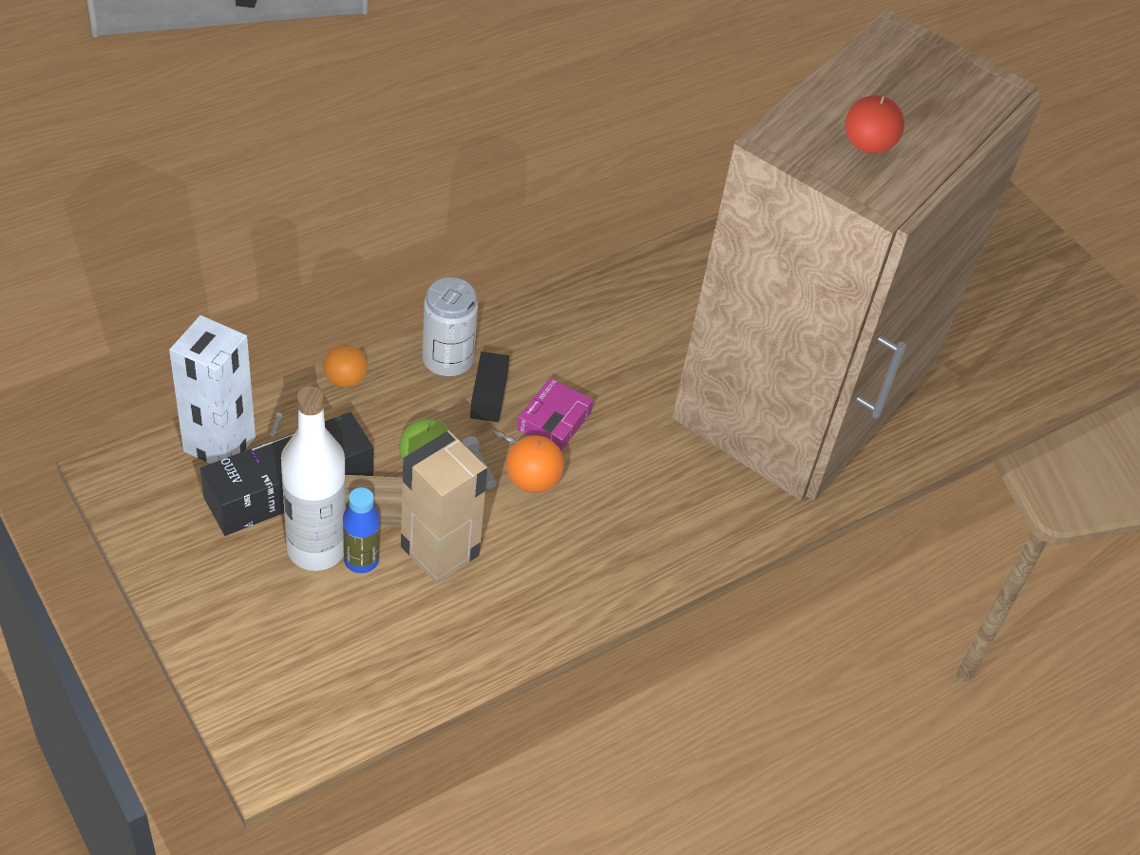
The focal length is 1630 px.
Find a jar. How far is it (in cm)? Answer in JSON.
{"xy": [449, 327], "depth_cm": 223.2}
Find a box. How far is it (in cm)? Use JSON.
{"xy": [555, 413], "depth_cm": 225.6}
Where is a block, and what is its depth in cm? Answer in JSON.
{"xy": [489, 387], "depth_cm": 226.7}
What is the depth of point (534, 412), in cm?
225.3
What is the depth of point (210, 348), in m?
2.038
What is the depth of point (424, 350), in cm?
230.1
